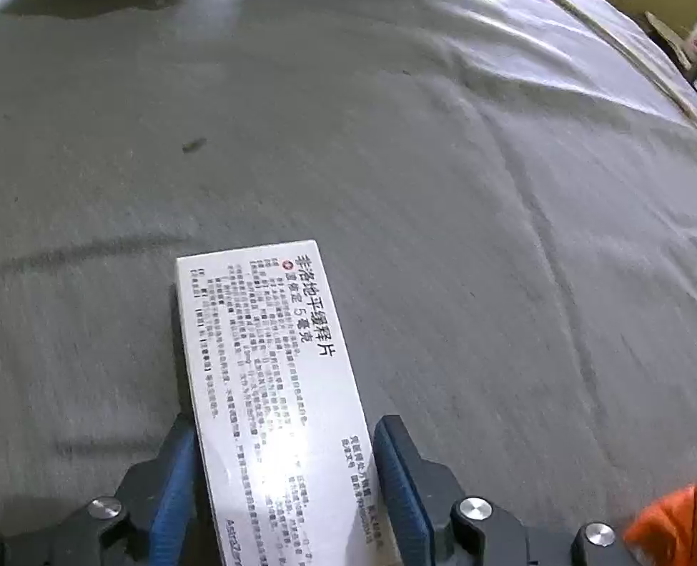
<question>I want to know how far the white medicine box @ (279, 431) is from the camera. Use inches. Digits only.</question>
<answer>4.3</answer>
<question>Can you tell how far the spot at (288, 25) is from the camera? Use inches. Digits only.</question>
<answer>8.5</answer>
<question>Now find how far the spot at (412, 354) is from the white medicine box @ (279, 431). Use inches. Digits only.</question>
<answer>2.3</answer>
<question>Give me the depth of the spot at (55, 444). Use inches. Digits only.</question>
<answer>4.2</answer>
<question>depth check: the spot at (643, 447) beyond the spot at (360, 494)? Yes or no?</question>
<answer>yes</answer>
